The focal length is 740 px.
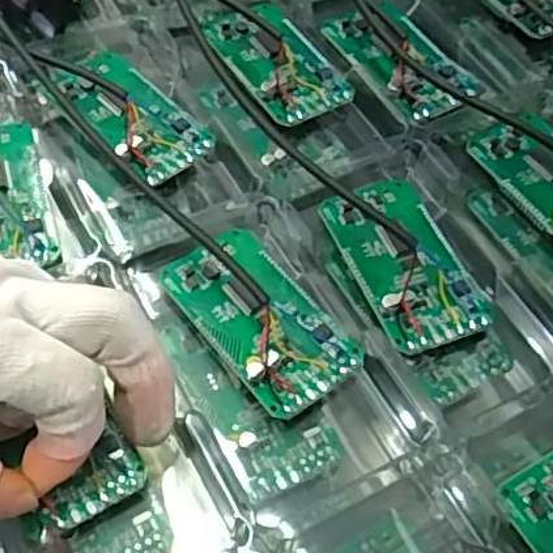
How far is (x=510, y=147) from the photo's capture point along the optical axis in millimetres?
321

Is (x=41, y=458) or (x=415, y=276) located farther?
(x=415, y=276)

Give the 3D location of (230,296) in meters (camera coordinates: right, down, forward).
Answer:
(-0.017, 0.007, 0.269)

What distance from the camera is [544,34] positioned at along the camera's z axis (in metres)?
0.371

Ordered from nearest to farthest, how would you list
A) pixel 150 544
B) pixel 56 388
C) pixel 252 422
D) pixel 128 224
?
pixel 56 388
pixel 150 544
pixel 252 422
pixel 128 224

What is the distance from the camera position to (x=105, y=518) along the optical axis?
0.763ft

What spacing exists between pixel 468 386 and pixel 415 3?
21.3 centimetres

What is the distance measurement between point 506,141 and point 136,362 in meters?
0.193

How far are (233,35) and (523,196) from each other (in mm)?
151

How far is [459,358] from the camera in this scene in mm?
277

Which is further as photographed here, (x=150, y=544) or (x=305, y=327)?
(x=305, y=327)

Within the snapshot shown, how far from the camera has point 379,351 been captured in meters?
0.264

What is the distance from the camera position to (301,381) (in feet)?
0.827

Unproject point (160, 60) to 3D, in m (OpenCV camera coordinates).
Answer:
(-0.055, -0.101, 0.350)

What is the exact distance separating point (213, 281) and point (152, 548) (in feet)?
0.315

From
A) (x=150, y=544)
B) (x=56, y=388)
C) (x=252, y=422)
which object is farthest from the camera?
(x=252, y=422)

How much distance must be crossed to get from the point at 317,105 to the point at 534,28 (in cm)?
12.6

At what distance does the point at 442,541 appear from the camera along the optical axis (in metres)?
0.234

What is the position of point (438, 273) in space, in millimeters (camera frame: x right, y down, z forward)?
(60, -1, 281)

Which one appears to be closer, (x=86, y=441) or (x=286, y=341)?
(x=86, y=441)

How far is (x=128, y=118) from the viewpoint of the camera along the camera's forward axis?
0.309 m

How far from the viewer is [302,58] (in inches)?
13.51

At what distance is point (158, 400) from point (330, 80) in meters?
0.179
